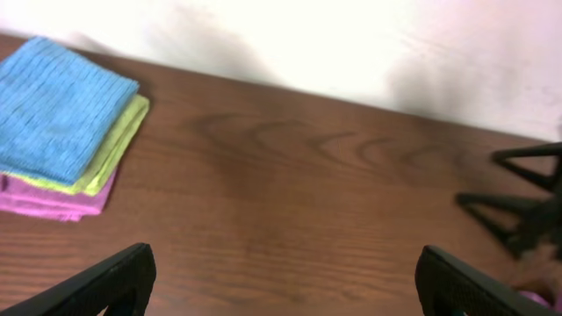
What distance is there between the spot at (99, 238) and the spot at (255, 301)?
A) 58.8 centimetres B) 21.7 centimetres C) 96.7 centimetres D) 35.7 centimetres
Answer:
B) 21.7 centimetres
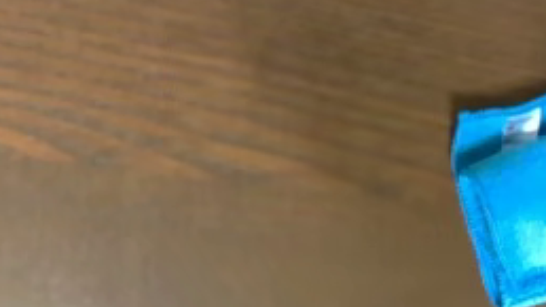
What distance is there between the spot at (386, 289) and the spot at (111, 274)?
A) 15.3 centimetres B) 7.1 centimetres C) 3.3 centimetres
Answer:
A) 15.3 centimetres
